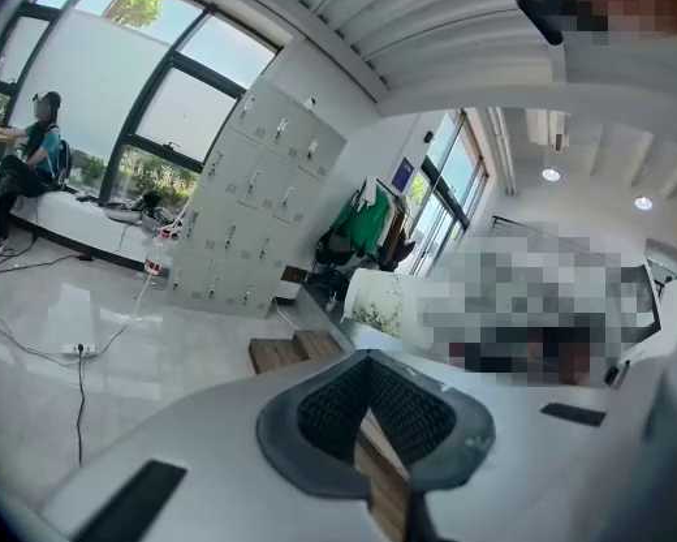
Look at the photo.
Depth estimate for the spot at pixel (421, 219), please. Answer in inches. Estimated at 156.1 inches.
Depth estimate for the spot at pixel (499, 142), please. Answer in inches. Estimated at 141.4 inches.
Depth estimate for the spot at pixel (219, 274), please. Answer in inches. Estimated at 59.8 inches.
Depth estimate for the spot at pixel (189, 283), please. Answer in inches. Estimated at 55.4 inches.
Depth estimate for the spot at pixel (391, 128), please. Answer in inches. Estimated at 87.0 inches.
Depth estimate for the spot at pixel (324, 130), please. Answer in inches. Estimated at 56.6 inches.
